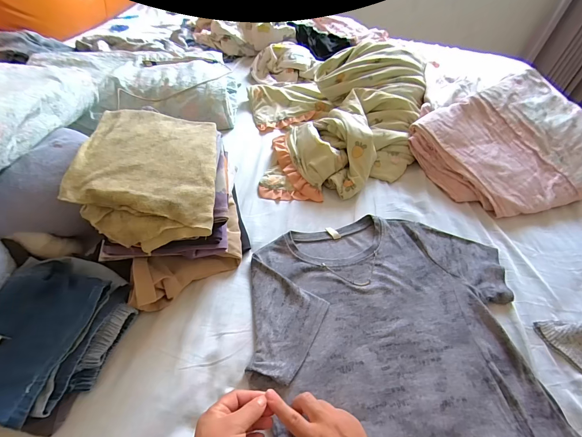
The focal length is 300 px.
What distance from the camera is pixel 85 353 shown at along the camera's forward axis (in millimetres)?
402

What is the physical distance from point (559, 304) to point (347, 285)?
16.38 inches

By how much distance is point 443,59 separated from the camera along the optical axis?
1.354 metres

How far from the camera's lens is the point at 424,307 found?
1.771ft

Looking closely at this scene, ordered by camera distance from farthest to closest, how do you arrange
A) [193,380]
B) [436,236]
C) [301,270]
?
[436,236] → [301,270] → [193,380]

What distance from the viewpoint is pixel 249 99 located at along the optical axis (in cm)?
96.3

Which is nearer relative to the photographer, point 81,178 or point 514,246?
point 81,178

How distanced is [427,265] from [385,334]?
0.183 m

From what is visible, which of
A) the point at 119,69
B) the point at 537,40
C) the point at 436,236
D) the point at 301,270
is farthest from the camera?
the point at 537,40

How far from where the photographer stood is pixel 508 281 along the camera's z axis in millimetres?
591

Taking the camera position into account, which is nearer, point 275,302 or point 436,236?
point 275,302

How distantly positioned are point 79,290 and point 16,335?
9.2 cm

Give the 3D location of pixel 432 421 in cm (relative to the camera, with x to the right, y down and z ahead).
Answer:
(20.1, 28.6, 42.3)

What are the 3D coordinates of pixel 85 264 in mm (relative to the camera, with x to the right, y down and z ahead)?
(-334, 75, 489)

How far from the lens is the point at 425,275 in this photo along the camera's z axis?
58.4cm

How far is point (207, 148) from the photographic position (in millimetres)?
523

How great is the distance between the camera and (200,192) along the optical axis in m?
0.455

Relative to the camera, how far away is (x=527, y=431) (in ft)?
1.389

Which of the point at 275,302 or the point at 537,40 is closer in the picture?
the point at 275,302

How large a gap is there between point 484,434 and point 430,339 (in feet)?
0.441

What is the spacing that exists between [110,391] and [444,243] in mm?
645

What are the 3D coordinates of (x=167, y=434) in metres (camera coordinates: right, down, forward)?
(-0.160, 0.280, 0.389)

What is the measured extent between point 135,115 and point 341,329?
521 millimetres
